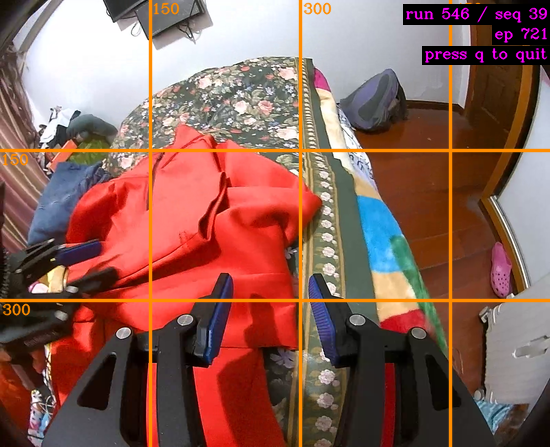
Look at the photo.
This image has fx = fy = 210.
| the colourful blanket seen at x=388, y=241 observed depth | 21 cm |
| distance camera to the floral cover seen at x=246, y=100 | 54 cm |
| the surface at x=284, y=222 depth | 18 cm |
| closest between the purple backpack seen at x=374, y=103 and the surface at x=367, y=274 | the surface at x=367, y=274 |
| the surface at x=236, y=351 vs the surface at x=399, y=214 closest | the surface at x=236, y=351 |
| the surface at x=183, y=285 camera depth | 15 cm |
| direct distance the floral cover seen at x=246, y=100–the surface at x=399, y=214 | 76 cm |
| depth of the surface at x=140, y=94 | 113 cm |
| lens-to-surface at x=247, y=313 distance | 14 cm |
